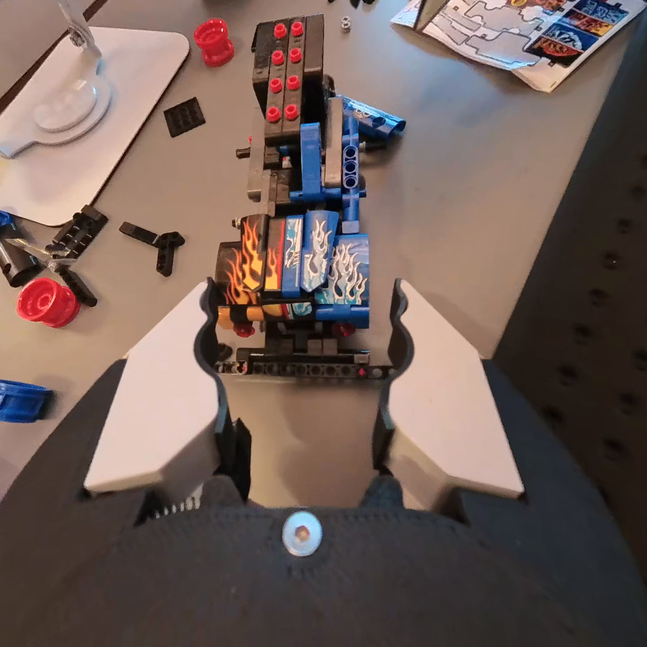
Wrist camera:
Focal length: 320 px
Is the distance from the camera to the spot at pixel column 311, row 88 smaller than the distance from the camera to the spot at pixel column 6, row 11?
Yes
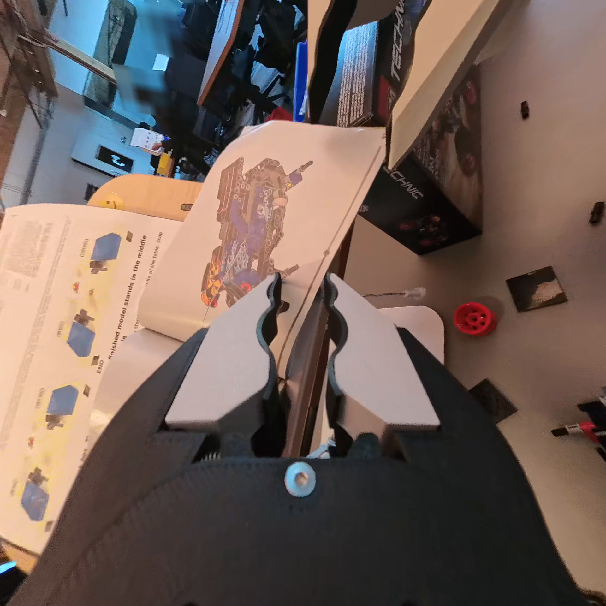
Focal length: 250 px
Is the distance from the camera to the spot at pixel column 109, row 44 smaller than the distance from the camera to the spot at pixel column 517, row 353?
No
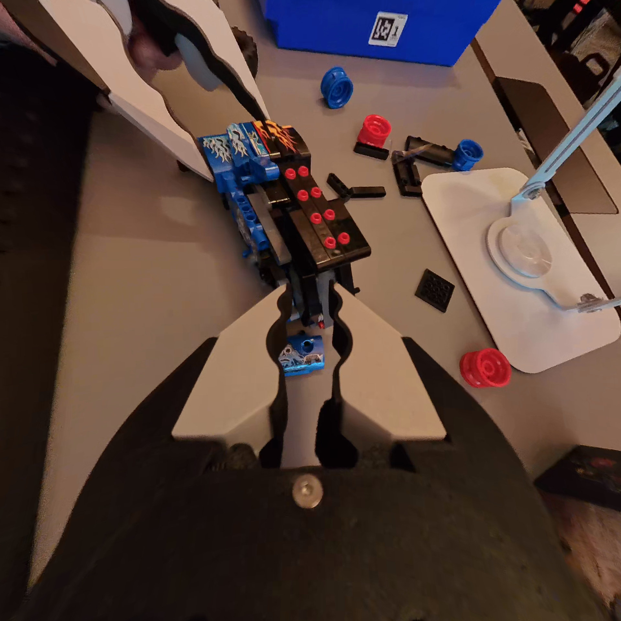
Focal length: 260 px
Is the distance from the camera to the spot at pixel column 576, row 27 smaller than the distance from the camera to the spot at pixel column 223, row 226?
No
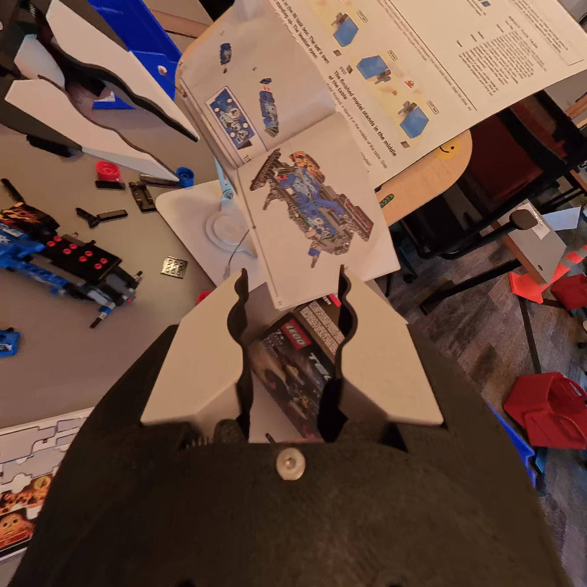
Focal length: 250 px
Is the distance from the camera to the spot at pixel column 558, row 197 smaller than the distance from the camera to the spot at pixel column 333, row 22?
No
